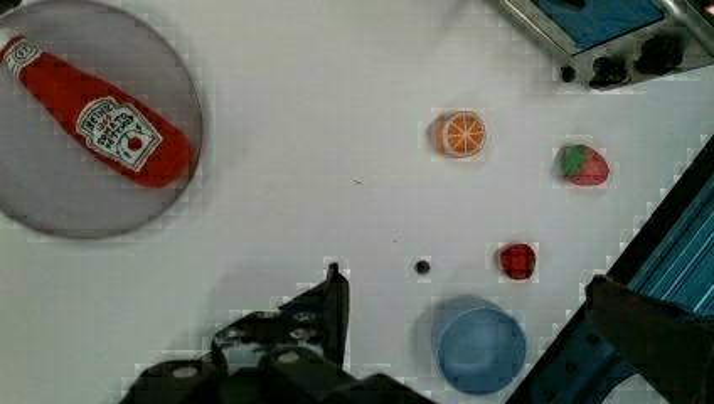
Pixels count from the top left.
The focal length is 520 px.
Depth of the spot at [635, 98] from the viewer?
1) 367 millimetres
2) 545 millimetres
2)
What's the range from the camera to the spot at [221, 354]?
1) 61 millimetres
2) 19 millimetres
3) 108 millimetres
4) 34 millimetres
3)
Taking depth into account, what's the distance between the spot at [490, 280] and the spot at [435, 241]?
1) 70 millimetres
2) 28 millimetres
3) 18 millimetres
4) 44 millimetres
1)
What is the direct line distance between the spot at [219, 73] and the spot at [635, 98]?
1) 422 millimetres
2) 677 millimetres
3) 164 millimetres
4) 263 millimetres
1)
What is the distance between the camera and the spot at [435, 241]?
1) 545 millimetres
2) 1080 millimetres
1)
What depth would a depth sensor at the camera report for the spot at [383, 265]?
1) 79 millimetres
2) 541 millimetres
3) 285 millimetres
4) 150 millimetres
2)
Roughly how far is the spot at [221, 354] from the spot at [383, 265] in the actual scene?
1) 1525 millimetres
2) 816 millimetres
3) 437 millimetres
3)
